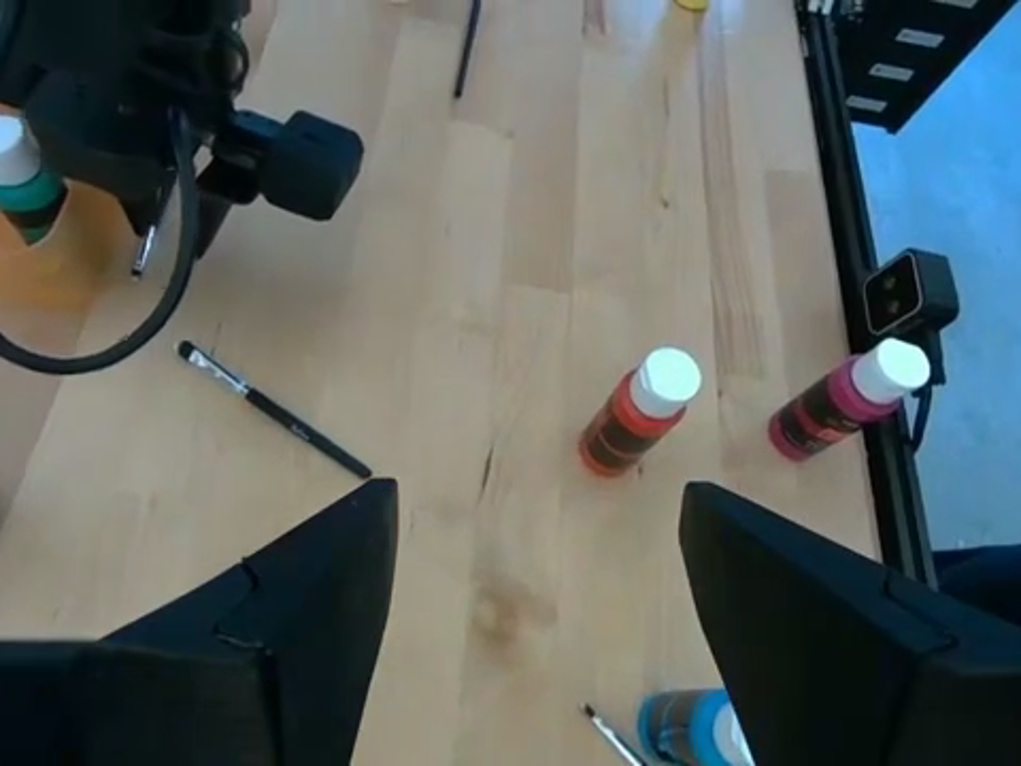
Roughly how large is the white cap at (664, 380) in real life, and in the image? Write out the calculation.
Real size ≈ 3.3 cm
Edge pixels: (638, 408), (690, 355)
Size in the image = √((690 − 638)² + (408 − 355)²) = 74 px
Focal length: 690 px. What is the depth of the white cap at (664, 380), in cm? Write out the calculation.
Depth = focal length × real size ÷ size in the image = 690 × 3.3 ÷ 74 = 30.8 cm
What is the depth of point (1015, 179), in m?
1.790
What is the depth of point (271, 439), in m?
0.376
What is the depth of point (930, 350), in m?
0.408
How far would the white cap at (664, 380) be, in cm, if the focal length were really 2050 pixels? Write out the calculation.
Depth = focal length × real size ÷ size in the image = 2050 × 3.3 ÷ 74 = 91.4 cm
